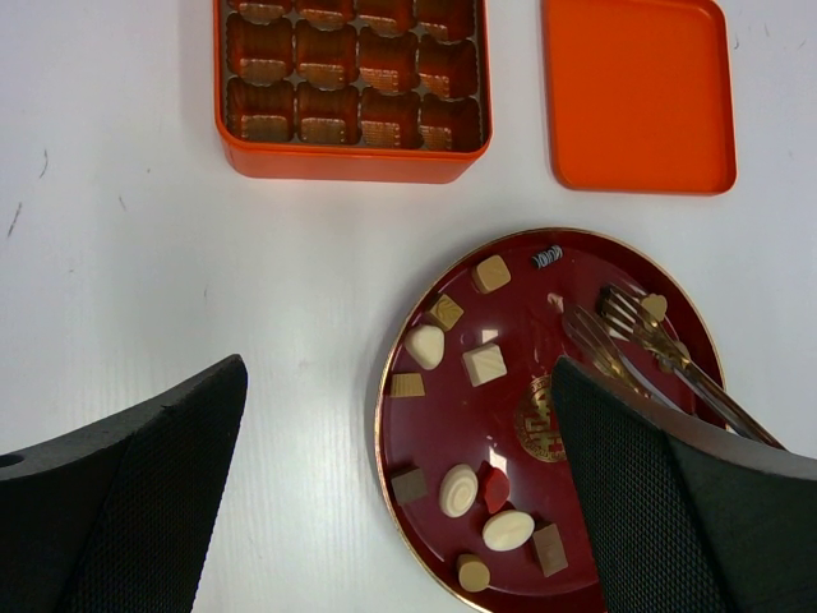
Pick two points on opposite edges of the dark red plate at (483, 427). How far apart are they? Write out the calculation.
True span ~ 29.4 cm
Edges: (443, 584), (619, 242)
Apparent span = sqrt((619 - 443)**2 + (584 - 242)**2) = 385 px
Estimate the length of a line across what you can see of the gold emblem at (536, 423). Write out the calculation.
True span ~ 6.2 cm
Edges: (528, 385), (544, 462)
Apparent span = sqrt((544 - 528)**2 + (462 - 385)**2) = 79 px
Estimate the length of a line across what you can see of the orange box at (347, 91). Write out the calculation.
True span ~ 18.3 cm
Edges: (215, 91), (489, 91)
Apparent span = 489 - 215 = 274 px
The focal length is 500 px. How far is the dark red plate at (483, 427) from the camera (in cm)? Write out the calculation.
Depth = focal length * true span / apparent span = 500 * 29.4 / 385 = 38.2 cm
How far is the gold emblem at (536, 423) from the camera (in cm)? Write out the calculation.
Depth = focal length * true span / apparent span = 500 * 6.2 / 79 = 39.2 cm
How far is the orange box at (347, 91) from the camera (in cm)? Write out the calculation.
Depth = focal length * true span / apparent span = 500 * 18.3 / 274 = 33.4 cm
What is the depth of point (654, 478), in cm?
9.1
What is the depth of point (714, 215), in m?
0.461
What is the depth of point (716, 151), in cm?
46.3
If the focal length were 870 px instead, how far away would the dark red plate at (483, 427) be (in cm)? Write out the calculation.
Depth = focal length * true span / apparent span = 870 * 29.4 / 385 = 66.4 cm
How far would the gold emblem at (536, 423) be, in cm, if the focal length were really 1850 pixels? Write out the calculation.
Depth = focal length * true span / apparent span = 1850 * 6.2 / 79 = 145.2 cm
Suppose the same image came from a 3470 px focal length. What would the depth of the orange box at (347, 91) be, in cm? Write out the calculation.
Depth = focal length * true span / apparent span = 3470 * 18.3 / 274 = 231.8 cm
